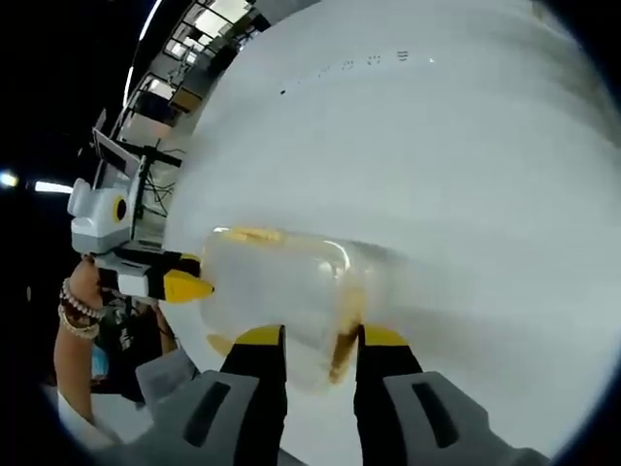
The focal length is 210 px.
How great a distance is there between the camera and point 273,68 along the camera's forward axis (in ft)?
1.19

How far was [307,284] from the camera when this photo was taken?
164mm

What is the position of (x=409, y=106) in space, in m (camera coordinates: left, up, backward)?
(-0.101, 0.142, -0.175)

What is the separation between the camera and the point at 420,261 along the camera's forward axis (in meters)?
0.16

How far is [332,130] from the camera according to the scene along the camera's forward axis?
8.97 inches

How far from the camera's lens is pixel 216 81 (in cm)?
317.3

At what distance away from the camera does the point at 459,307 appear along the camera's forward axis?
130 millimetres

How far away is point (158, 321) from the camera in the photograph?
2.182ft

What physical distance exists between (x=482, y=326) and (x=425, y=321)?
0.05 meters

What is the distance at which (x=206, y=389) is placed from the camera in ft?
0.15

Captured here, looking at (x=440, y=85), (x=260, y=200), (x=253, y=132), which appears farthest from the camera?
(x=253, y=132)

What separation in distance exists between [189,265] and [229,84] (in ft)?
2.12

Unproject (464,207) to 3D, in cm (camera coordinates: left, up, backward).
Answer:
(-12.3, 2.4, -13.9)

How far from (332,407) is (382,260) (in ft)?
0.57

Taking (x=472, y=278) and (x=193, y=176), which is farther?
(x=193, y=176)

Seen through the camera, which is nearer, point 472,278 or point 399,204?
point 472,278

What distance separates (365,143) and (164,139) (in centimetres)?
608.6
